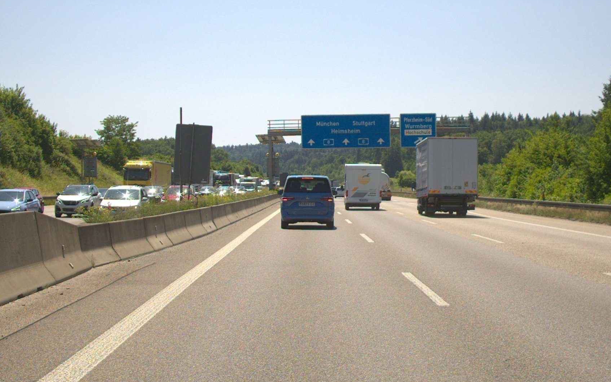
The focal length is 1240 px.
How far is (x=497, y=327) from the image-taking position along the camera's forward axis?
13.6 meters

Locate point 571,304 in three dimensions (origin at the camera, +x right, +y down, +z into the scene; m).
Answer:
(3.52, 1.49, 16.34)

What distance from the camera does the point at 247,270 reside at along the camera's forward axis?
2195cm

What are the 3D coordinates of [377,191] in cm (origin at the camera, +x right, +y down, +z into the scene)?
(455, 2, 7823)

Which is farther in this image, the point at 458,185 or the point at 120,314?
the point at 458,185

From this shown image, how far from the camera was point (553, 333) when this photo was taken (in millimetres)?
13123

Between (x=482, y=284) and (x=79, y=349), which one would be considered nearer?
(x=79, y=349)

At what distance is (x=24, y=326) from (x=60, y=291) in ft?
14.6

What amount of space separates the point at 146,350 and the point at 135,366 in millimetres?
1109

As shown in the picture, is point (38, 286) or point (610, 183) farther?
point (610, 183)

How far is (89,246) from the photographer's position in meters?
22.2

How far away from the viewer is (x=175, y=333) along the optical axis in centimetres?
1287

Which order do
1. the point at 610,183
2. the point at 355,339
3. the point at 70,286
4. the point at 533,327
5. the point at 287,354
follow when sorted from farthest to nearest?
the point at 610,183 > the point at 70,286 > the point at 533,327 > the point at 355,339 > the point at 287,354

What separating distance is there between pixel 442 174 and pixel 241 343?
4949 centimetres

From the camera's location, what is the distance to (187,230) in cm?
3232

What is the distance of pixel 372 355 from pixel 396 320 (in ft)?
10.1

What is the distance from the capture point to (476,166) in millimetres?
61054

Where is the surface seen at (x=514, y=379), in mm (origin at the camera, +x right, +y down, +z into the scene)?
(1674, 1498, 9886)

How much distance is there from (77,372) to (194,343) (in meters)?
2.05

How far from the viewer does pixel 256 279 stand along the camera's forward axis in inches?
785

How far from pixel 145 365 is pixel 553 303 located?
24.6 feet

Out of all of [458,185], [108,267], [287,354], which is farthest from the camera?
[458,185]

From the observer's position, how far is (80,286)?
18929 mm
